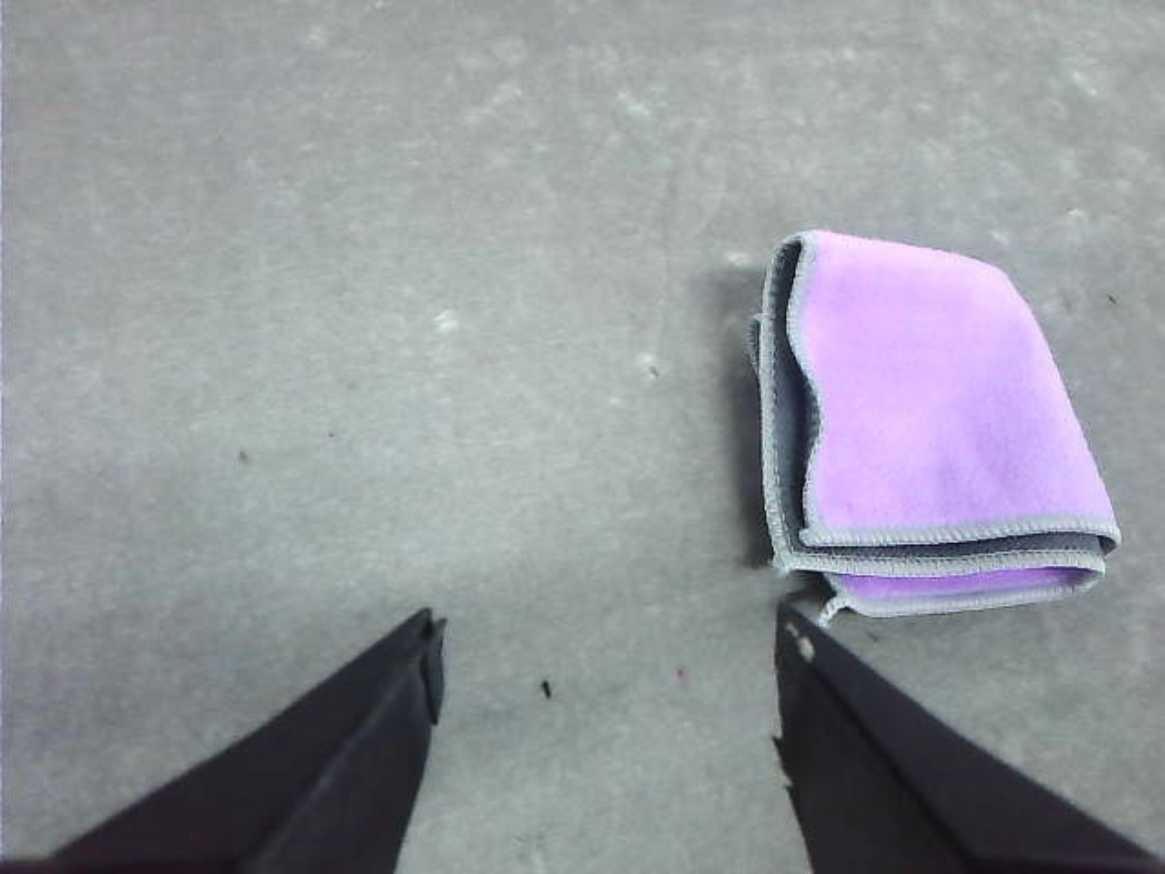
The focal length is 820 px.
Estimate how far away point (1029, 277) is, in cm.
37.0
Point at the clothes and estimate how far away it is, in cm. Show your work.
Location: (932, 419)
Endpoints: (921, 247), (949, 612)
Apparent span = √((949 - 921)² + (612 - 247)²) = 366 px
Real span ≈ 13.2 cm
Distance = focal length · real span / apparent span = 820 · 13.2 / 366 = 29.6 cm
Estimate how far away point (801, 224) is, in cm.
36.3
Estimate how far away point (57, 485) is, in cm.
26.2
